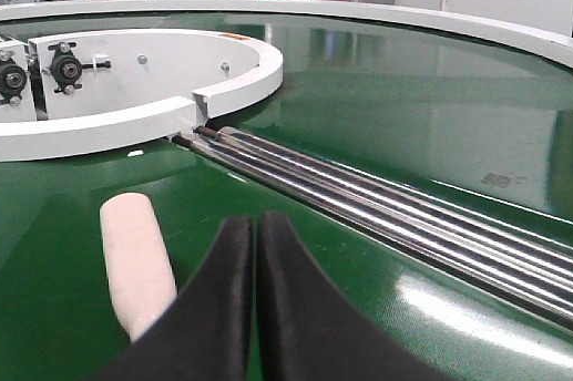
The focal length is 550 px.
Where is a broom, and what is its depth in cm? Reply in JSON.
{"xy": [136, 264], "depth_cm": 34.1}
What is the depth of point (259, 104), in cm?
82.5
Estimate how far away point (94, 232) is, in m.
0.483
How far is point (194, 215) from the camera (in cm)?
50.5
